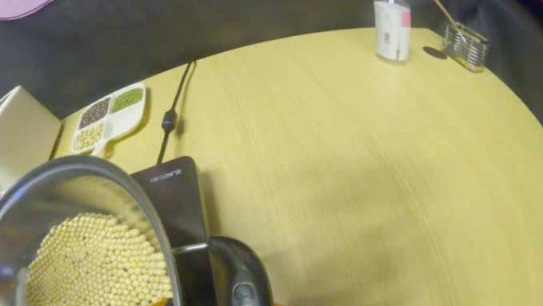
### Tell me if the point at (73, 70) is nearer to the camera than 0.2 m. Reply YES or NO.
NO

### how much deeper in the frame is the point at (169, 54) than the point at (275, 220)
0.203 m

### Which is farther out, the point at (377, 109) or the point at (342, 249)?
The point at (377, 109)

